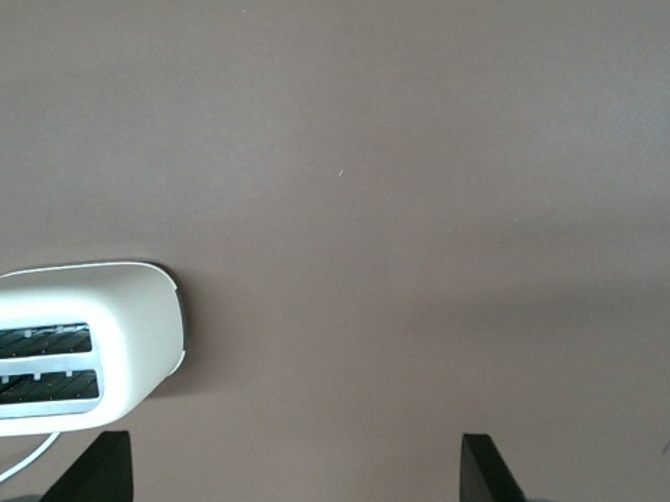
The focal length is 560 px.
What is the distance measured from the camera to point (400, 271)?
0.617 metres

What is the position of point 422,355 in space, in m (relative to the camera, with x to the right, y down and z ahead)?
(0.098, 0.117, 0.625)

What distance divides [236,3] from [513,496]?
58.9 cm

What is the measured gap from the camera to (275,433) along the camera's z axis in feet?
2.096

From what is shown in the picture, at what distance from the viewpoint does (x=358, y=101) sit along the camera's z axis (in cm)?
60.0

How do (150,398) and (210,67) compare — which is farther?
(150,398)

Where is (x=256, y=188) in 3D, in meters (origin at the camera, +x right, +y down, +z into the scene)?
(-0.086, -0.068, 0.612)

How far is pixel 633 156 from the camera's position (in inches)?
23.53

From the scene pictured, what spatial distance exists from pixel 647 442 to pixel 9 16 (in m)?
0.849

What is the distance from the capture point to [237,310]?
0.626 meters

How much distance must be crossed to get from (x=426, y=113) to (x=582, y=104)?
0.165 meters

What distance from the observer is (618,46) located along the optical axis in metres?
0.587

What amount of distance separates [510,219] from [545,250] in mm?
51

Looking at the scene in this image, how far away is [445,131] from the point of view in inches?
23.64

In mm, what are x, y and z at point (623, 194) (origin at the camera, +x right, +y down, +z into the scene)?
(310, -61, 602)

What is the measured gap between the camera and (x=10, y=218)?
622mm

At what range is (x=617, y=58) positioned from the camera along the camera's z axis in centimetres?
58.8

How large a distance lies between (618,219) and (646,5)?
225 millimetres

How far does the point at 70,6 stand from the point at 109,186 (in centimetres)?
19.6

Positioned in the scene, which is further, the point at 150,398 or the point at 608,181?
the point at 150,398
